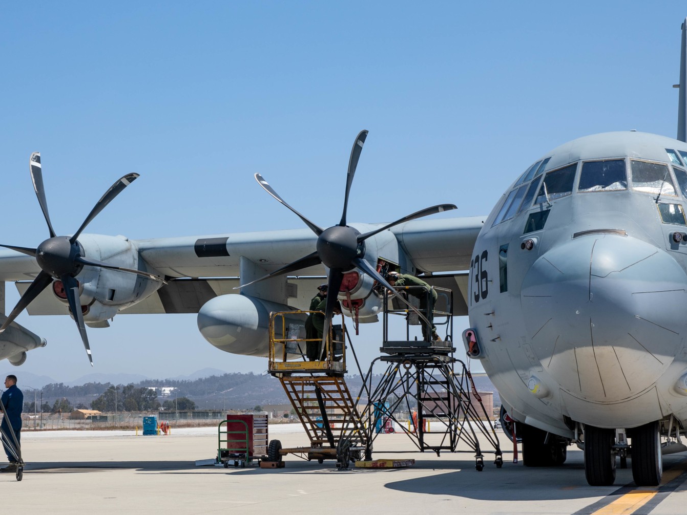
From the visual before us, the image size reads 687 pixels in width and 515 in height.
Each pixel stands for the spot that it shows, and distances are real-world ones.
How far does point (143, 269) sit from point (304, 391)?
5.04 metres

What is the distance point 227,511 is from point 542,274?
395cm

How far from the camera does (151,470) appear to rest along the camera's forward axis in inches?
679

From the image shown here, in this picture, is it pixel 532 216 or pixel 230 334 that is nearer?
pixel 532 216

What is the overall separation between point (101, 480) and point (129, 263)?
699 cm

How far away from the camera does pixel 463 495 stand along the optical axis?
10648 mm

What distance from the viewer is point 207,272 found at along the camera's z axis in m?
21.8

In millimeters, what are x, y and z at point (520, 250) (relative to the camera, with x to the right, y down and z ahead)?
(1935, -76, 10703)

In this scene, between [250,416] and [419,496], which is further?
[250,416]

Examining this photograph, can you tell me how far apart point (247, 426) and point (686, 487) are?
29.8ft

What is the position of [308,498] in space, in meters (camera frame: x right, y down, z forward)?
(-0.40, 2.68, 10.65)

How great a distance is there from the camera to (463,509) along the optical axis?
9.13 metres

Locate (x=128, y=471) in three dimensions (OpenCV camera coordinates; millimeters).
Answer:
(-3820, 3825, 16777)

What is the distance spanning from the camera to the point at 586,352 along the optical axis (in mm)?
9428

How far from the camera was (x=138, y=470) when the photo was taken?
17299mm

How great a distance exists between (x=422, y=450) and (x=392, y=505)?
8193 mm

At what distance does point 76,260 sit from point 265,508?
10.0 m

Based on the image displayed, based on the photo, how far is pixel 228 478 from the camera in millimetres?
14379

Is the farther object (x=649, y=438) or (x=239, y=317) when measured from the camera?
(x=239, y=317)

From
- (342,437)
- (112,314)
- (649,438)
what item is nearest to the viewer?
(649,438)

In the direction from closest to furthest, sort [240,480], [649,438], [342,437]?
[649,438], [240,480], [342,437]

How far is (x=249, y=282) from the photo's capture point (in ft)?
66.0

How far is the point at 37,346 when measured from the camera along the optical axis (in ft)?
73.3
